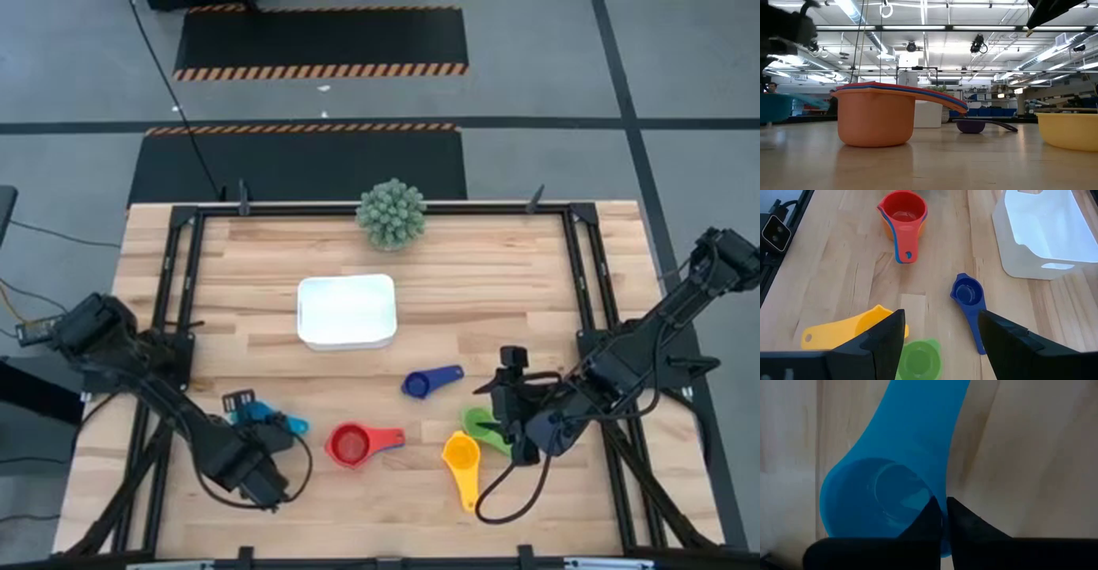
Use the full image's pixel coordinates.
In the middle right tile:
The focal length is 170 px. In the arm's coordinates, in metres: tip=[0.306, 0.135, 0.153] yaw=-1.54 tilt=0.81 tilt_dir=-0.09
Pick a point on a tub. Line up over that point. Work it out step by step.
Tub: pixel (1018, 248)
Going straight down, the gripper lands at: (921, 342)
Gap right in the image ~ 0.161 m
Gap up in the image ~ 0.155 m
Image right, in the arm's axes = (cos(yaw), sin(yaw)) = (cos(-1.54), sin(-1.54)) = (0.031, -1.000)
Image up, in the arm's axes = (-sin(yaw), cos(yaw)) = (1.000, 0.031)
Move = gap right * image right + gap up * image up = 0.161 * (0.031, -1.000) + 0.155 * (1.000, 0.031) = (0.160, -0.156) m
Goal = tip + move = (0.306, 0.135) + (0.160, -0.156) = (0.466, -0.021) m
Length of the move = sqrt(0.160**2 + (-0.156)**2) = 0.223 m
Lined up to begin with (within 0.02 m)? 0.223 >= 0.02, so no
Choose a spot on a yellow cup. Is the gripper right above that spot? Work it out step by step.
Yellow cup: pixel (846, 332)
Going straight down, the gripper lands at: (921, 342)
Gap right in the image ~ -0.102 m
Gap up in the image ~ 0.009 m
Image right, in the arm's axes = (cos(yaw), sin(yaw)) = (cos(-1.54), sin(-1.54)) = (0.031, -1.000)
Image up, in the arm's axes = (-sin(yaw), cos(yaw)) = (1.000, 0.031)
Move = gap right * image right + gap up * image up = -0.102 * (0.031, -1.000) + 0.009 * (1.000, 0.031) = (0.006, 0.102) m
Goal = tip + move = (0.306, 0.135) + (0.006, 0.102) = (0.312, 0.237) m
Length of the move = sqrt(0.006**2 + 0.102**2) = 0.102 m
Lined up (within 0.02 m)? 0.102 >= 0.02, so no
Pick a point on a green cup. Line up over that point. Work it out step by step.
Green cup: pixel (918, 359)
Going straight down, the gripper lands at: (921, 342)
Gap right in the image ~ -0.005 m
Gap up in the image ~ -0.022 m
Image right, in the arm's axes = (cos(yaw), sin(yaw)) = (cos(-1.54), sin(-1.54)) = (0.031, -1.000)
Image up, in the arm's axes = (-sin(yaw), cos(yaw)) = (1.000, 0.031)
Move = gap right * image right + gap up * image up = -0.005 * (0.031, -1.000) + (-0.022) * (1.000, 0.031) = (-0.022, 0.004) m
Goal = tip + move = (0.306, 0.135) + (-0.022, 0.004) = (0.284, 0.139) m
Length of the move = sqrt((-0.022)**2 + 0.004**2) = 0.022 m
Lined up to begin with (within 0.02 m)? 0.022 >= 0.02, so no
